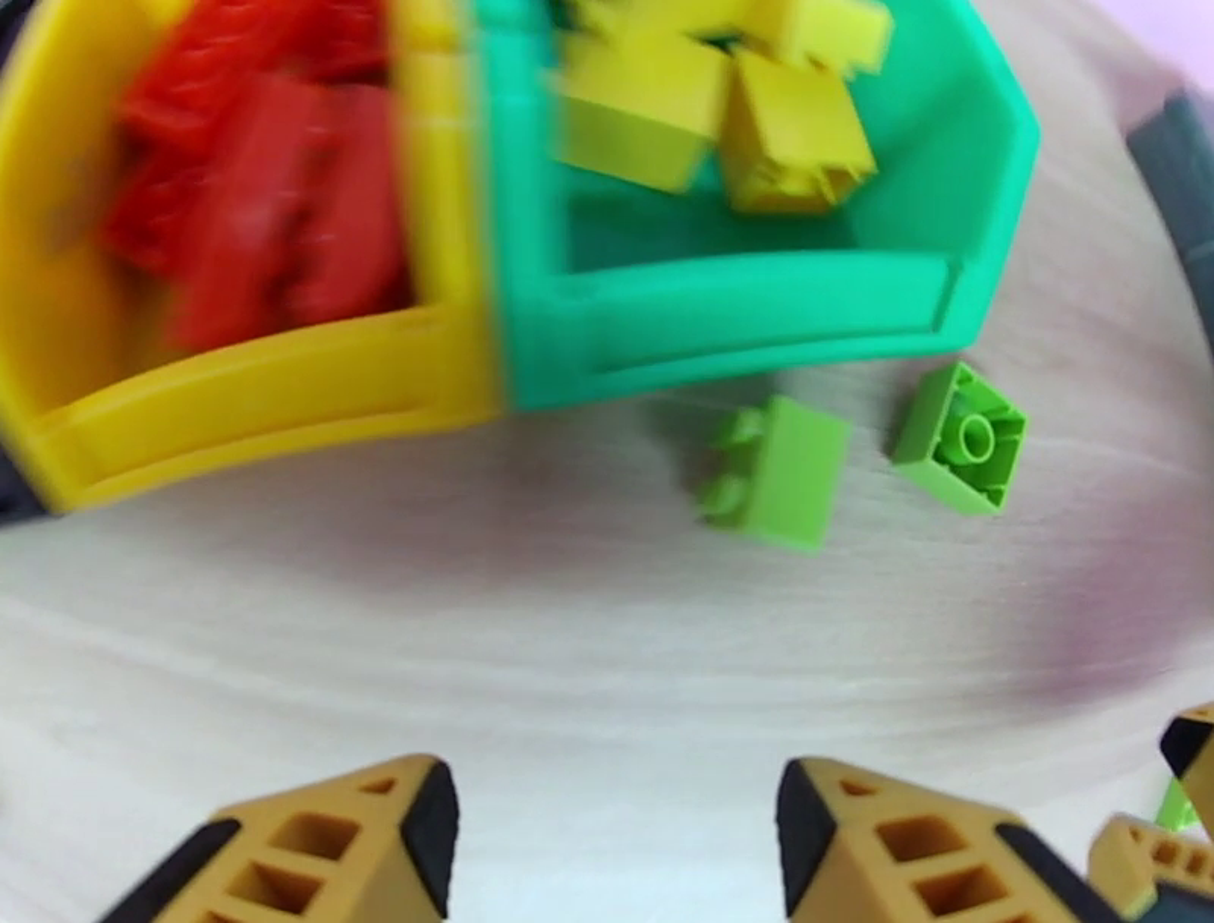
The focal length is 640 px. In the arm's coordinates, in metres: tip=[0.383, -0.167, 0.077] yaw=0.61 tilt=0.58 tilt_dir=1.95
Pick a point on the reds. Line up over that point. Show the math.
Reds: pixel (272, 213)
Spot straight below the gripper: (581, 684)
Gap right in the image ≈ -0.073 m
Gap up in the image ≈ 0.106 m
Image right, in the arm's axes = (cos(yaw), sin(yaw)) = (cos(0.61), sin(0.61)) = (0.820, 0.573)
Image up, in the arm's axes = (-sin(yaw), cos(yaw)) = (-0.573, 0.820)
Move = gap right × image right + gap up × image up = -0.073 × (0.820, 0.573) + 0.106 × (-0.573, 0.820) = (-0.121, 0.045) m
New position = tip + move = (0.383, -0.167) + (-0.121, 0.045) = (0.262, -0.122) m
Distance to move = √((-0.121)² + 0.045²) = 0.129 m
Lined up before the move (within 0.02 m)? 0.129 ≥ 0.02, so no
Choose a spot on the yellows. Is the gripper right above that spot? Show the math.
Yellows: pixel (788, 138)
Spot straight below the gripper: (581, 684)
Gap right in the image ≈ 0.045 m
Gap up in the image ≈ 0.134 m
Image right, in the arm's axes = (cos(yaw), sin(yaw)) = (cos(0.61), sin(0.61)) = (0.820, 0.573)
Image up, in the arm's axes = (-sin(yaw), cos(yaw)) = (-0.573, 0.820)
Move = gap right × image right + gap up × image up = 0.045 × (0.820, 0.573) + 0.134 × (-0.573, 0.820) = (-0.040, 0.136) m
New position = tip + move = (0.383, -0.167) + (-0.040, 0.136) = (0.343, -0.031) m
Distance to move = √((-0.040)² + 0.136²) = 0.142 m
Lined up (within 0.02 m)? 0.142 ≥ 0.02, so no
